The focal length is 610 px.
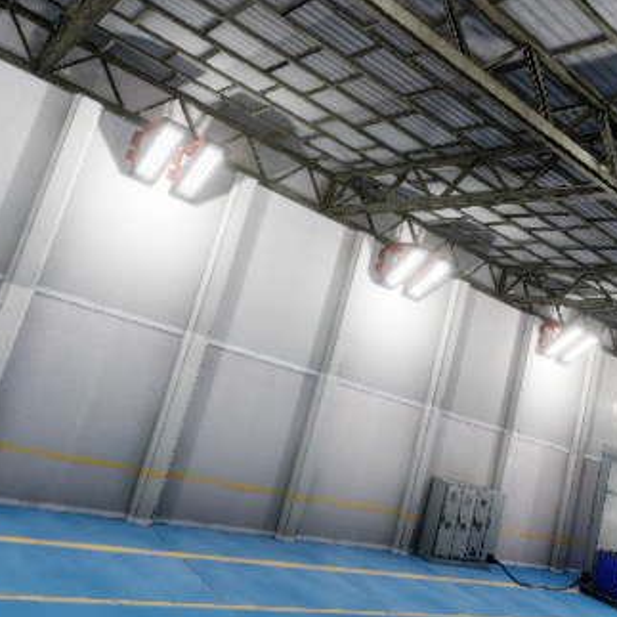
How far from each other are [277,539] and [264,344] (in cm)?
475

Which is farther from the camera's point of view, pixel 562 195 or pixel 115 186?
pixel 115 186

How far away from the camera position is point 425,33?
700cm

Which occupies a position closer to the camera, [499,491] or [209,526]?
[209,526]

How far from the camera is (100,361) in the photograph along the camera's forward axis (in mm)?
12711

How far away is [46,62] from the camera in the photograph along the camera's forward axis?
1050 centimetres

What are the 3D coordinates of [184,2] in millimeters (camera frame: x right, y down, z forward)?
(-2077, -5094, 9524)

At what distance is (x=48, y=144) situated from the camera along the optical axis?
38.2 feet

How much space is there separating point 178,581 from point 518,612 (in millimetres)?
9267

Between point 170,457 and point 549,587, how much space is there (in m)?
12.7

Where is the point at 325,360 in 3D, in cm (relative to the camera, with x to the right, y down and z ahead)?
(39, 123, 1608)

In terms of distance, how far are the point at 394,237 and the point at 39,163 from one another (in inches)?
385

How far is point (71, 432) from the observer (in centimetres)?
1251

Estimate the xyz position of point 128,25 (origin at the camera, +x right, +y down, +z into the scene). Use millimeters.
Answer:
(-3392, -5332, 10767)

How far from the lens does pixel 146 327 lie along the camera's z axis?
1323 centimetres

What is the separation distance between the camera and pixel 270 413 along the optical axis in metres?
15.4

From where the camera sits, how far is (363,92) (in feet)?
36.3

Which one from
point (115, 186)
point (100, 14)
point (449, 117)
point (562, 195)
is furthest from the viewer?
point (115, 186)

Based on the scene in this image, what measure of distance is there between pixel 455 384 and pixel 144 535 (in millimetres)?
10457

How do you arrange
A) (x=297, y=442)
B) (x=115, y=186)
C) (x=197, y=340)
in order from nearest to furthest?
(x=115, y=186)
(x=197, y=340)
(x=297, y=442)

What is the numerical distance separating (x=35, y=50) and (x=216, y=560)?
423 inches

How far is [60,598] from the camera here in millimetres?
8970

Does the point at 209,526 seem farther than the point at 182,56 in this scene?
Yes
